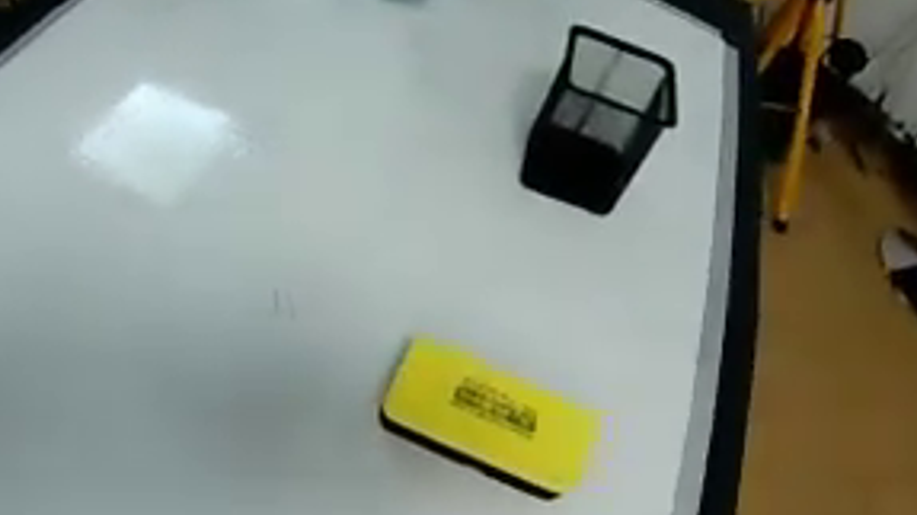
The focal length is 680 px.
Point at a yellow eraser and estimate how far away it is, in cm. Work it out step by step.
Position in the image: (452, 404)
Edge pixels: (393, 375), (586, 461)
Apparent size = sqrt((586 - 393)**2 + (461 - 375)**2) = 211 px
Physical size ~ 11.0 cm
Distance from the camera = focal length * physical size / apparent size = 680 * 11.0 / 211 = 35.5 cm
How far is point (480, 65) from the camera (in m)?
0.54
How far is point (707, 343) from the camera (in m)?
0.43
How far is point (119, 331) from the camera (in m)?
0.34
